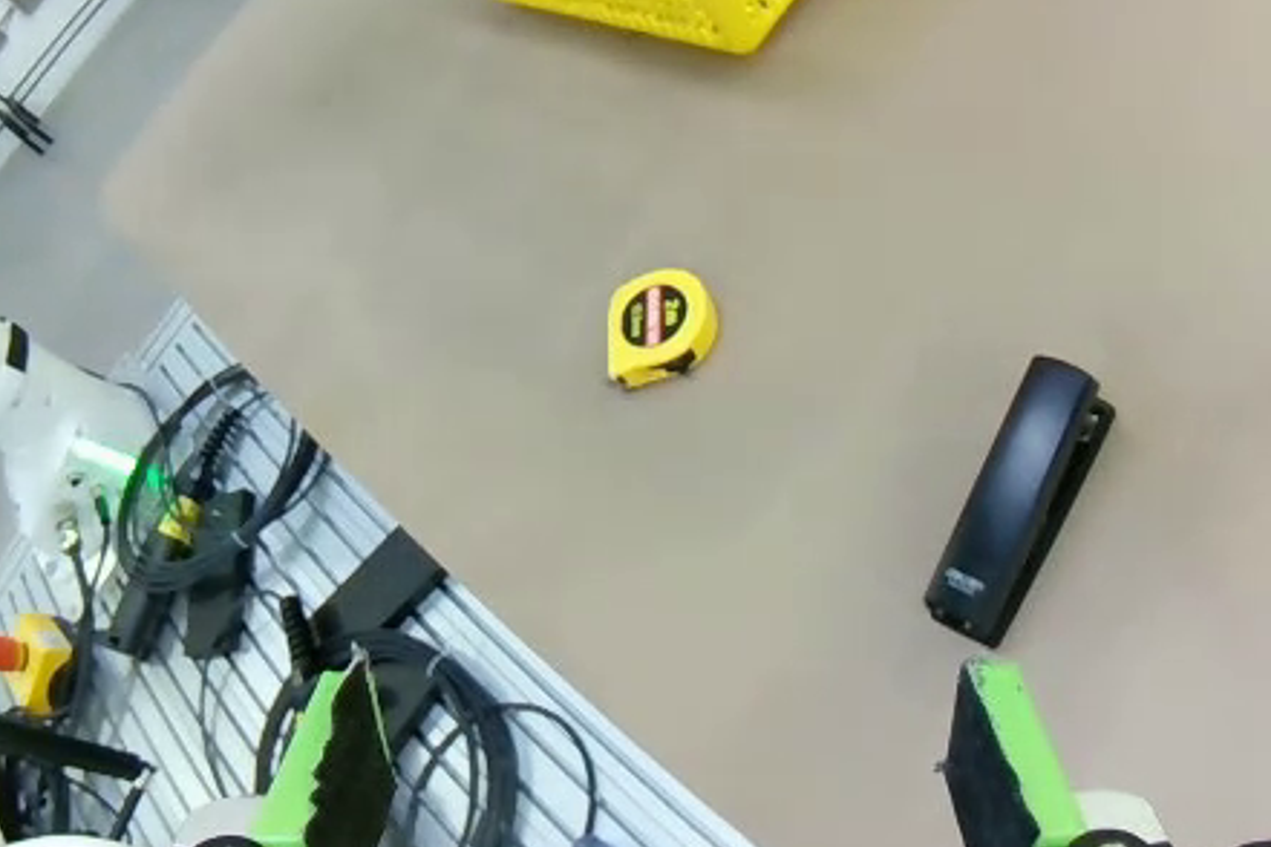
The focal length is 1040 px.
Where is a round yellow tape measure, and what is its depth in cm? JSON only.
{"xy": [664, 315], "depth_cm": 54.8}
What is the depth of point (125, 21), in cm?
390.0
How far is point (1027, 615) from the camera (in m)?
0.41
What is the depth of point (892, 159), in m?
0.55
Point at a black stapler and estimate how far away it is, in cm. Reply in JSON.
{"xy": [1053, 430], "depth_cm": 38.9}
